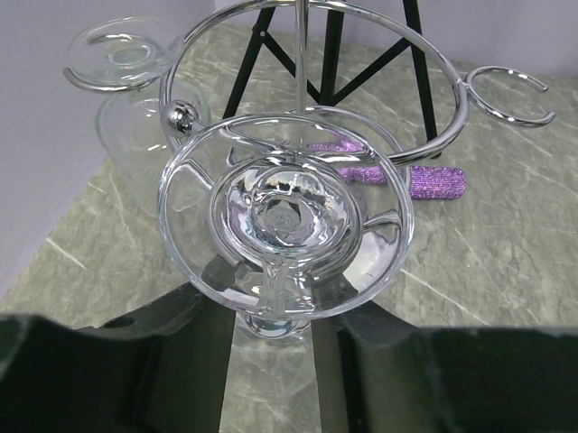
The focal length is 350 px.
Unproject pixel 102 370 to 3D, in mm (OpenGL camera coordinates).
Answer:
(-25, -21, -48)

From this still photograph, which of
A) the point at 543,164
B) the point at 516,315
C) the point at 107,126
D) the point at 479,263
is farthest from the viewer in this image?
the point at 543,164

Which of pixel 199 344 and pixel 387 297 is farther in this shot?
pixel 387 297

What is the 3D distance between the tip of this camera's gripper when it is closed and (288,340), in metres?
0.21

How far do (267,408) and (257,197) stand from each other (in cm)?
25.7

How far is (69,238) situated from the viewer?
0.39 m

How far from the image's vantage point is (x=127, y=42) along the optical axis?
18.2 centimetres

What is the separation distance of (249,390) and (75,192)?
30.5 centimetres

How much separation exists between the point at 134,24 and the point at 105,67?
0.04 metres

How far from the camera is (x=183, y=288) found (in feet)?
0.34

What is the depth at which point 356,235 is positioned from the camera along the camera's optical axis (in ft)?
0.33

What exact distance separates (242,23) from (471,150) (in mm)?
471

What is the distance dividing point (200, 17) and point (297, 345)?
0.58m

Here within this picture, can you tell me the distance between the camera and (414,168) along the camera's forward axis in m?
0.41

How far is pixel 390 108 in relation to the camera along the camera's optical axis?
1.684 feet

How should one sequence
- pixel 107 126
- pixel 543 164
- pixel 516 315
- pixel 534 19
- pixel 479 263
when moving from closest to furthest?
pixel 107 126, pixel 516 315, pixel 479 263, pixel 543 164, pixel 534 19

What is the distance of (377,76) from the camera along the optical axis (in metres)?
0.56

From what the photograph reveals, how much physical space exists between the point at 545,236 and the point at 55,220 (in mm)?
556

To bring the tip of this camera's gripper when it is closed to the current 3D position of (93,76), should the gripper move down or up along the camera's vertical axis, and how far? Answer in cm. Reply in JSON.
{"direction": "up", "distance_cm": 8.5}

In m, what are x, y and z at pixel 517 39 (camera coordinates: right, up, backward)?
(0.366, 0.287, -0.558)

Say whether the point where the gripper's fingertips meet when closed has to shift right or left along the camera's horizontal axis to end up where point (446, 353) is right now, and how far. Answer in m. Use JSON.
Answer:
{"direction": "right", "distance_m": 0.020}

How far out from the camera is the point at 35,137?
355 millimetres

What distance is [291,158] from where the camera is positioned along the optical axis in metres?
0.11

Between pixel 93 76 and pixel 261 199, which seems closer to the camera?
pixel 261 199

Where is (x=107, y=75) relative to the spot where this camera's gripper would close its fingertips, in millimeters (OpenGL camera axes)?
(-80, 86, -18)

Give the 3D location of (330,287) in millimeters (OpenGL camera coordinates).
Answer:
(12, -18, -94)
